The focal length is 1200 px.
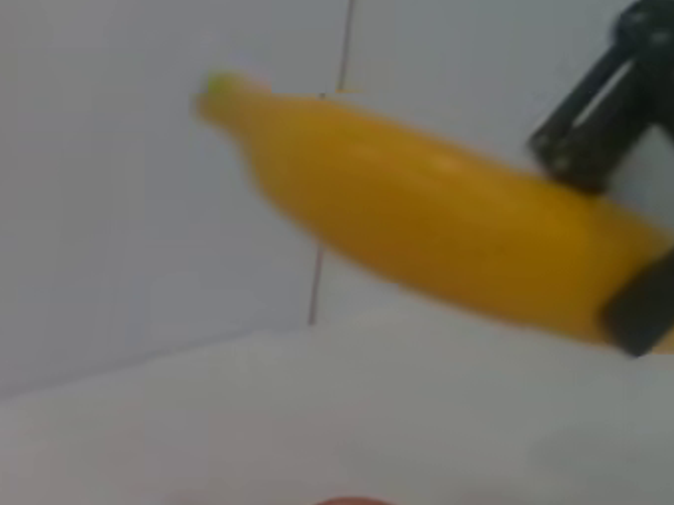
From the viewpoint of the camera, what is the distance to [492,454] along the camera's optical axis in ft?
1.82

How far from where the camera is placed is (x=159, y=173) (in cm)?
58.2

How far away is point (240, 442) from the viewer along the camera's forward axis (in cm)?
53.3

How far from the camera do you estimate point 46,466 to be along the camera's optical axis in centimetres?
48.6

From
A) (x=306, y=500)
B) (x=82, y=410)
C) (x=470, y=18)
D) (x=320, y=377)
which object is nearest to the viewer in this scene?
(x=306, y=500)

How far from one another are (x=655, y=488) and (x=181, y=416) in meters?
0.21

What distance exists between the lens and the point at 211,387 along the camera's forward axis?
0.59m

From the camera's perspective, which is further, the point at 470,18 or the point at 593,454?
the point at 470,18

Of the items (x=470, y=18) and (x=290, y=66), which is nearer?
(x=290, y=66)

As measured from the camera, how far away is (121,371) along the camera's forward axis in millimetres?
598

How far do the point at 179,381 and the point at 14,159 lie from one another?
0.482 ft

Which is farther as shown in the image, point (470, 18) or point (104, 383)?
point (470, 18)

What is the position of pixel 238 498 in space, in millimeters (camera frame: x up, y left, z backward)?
(-99, 39, -480)

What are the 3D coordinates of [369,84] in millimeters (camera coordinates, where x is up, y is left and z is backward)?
(96, -18, -698)

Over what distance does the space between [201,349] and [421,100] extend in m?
0.21

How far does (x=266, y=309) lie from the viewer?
0.68 metres

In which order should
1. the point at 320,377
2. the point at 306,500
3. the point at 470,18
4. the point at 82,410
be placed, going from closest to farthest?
the point at 306,500 → the point at 82,410 → the point at 320,377 → the point at 470,18

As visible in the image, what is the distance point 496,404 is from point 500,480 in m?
0.09

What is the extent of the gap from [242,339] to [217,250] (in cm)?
6.3

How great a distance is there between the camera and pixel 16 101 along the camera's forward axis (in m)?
0.50

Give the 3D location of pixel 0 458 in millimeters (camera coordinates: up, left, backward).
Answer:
(-85, 138, -487)

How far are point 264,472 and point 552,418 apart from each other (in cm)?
17.3

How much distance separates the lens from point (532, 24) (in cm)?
82.6
